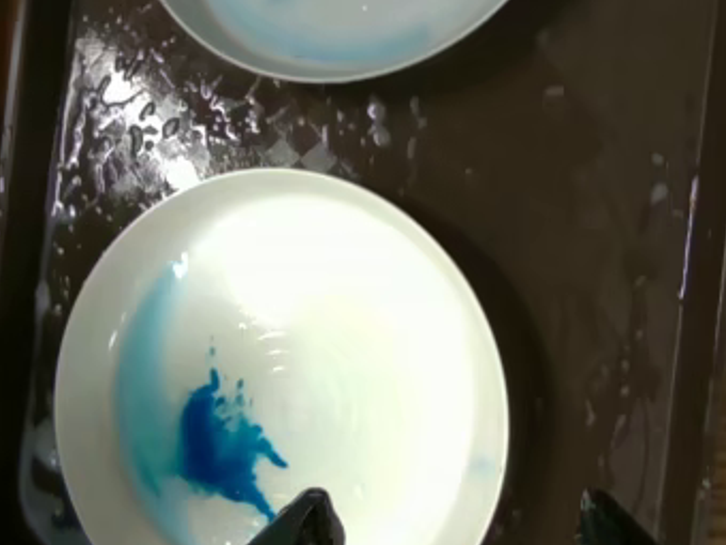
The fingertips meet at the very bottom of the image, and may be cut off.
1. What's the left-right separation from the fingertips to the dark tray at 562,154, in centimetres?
3.9 centimetres to the right, approximately.
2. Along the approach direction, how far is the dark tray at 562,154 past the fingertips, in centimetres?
I'd say 18.2 centimetres.
